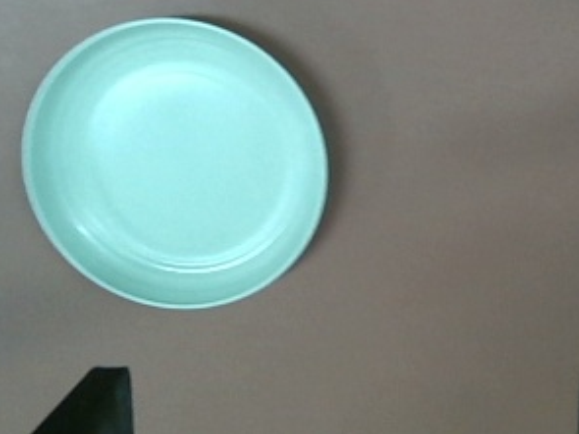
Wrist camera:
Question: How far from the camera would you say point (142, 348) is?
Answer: 595mm

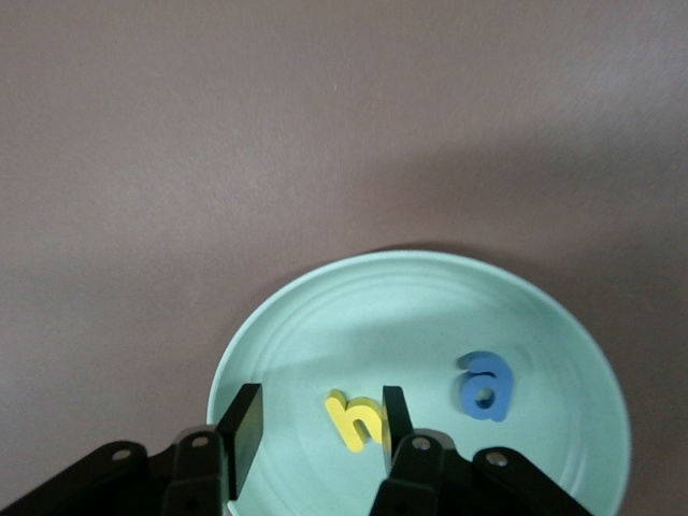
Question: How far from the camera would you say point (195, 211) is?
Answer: 216mm

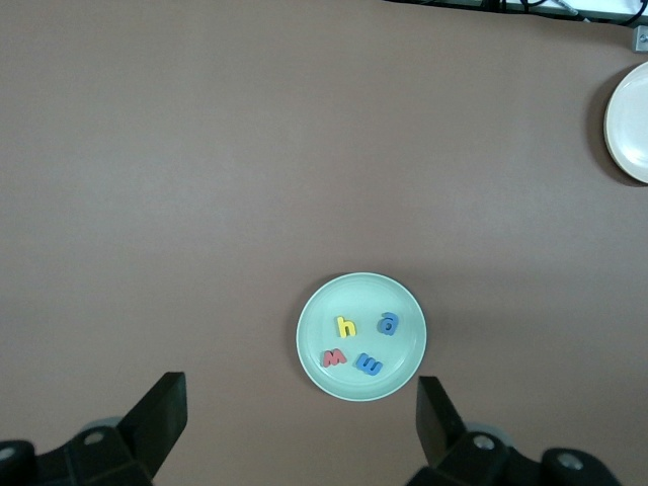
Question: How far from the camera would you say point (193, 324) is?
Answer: 602mm

